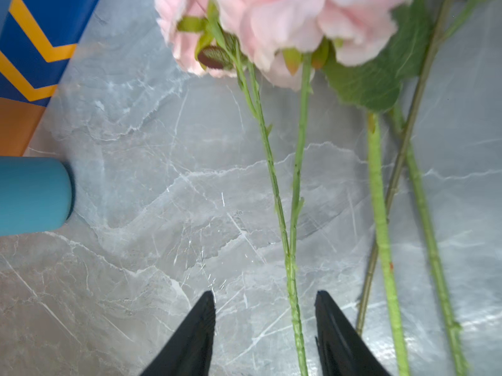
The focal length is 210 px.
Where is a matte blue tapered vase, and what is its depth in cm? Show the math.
Location: (20, 189)
Opposite edges: (20, 157), (20, 233)
Size in the image = 233 - 157 = 76 px
Real size ≈ 9.1 cm
Distance = focal length · real size / size in the image = 210 · 9.1 / 76 = 25.1 cm
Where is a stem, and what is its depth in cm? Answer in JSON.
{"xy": [380, 235], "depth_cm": 13.2}
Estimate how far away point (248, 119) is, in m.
0.177
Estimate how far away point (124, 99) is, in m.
0.250
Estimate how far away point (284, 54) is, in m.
0.097
